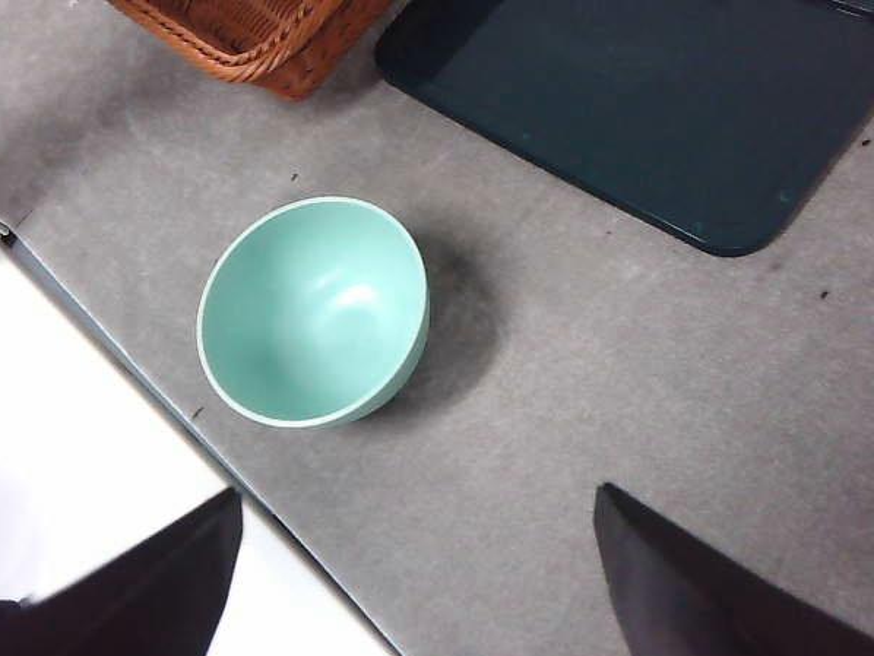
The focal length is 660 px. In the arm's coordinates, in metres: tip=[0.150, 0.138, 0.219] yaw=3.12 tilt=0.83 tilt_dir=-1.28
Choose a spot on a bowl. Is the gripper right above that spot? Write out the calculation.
Bowl: at (316, 311)
Where the gripper would land: (554, 582)
Offset right in the picture ~ -0.122 m
Offset up in the picture ~ 0.145 m
Picture right, in the arm's axes = (cos(yaw), sin(yaw)) = (cos(3.12), sin(3.12)) = (-1.000, 0.022)
Picture up, in the arm's axes = (-sin(yaw), cos(yaw)) = (-0.022, -1.000)
Move = offset right * picture right + offset up * picture up = -0.122 * (-1.000, 0.022) + 0.145 * (-0.022, -1.000) = (0.119, -0.148) m
Goal = tip + move = (0.150, 0.138) + (0.119, -0.148) = (0.269, -0.010) m
Distance to move = sqrt(0.119**2 + (-0.148)**2) = 0.190 m
Lined up (within 0.02 m)? 0.190 >= 0.02, so no
